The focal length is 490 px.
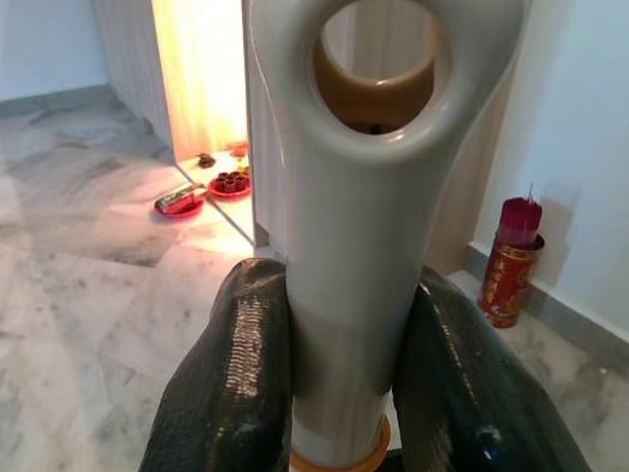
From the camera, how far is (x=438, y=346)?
0.071m

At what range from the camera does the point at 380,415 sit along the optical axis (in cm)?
9.7

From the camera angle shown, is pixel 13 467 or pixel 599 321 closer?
pixel 13 467

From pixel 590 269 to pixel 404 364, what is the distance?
1.107 metres

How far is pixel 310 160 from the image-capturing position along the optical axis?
62mm

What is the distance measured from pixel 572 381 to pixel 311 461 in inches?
43.48

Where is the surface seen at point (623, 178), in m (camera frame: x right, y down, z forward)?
(0.573, -0.106, 0.923)

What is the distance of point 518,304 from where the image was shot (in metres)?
1.122

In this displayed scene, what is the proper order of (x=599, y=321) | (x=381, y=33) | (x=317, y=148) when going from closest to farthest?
(x=317, y=148)
(x=381, y=33)
(x=599, y=321)

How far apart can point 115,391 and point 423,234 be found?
1.045 m

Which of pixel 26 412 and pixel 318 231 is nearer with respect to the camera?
pixel 318 231

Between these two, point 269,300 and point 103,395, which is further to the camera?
point 103,395

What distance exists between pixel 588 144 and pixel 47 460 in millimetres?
1166

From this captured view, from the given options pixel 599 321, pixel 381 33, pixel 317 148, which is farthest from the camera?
pixel 599 321

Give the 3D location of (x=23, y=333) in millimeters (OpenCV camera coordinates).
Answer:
(-666, 223, 1102)

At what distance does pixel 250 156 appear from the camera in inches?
49.34

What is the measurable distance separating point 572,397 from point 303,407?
3.550ft

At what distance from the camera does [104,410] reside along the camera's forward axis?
0.941 m

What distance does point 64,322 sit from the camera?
1135mm

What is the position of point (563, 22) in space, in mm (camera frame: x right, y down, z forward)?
(465, -399, 938)

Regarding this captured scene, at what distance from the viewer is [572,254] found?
1.061m

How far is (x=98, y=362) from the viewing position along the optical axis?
1.036 meters

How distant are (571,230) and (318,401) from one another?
1.105 metres
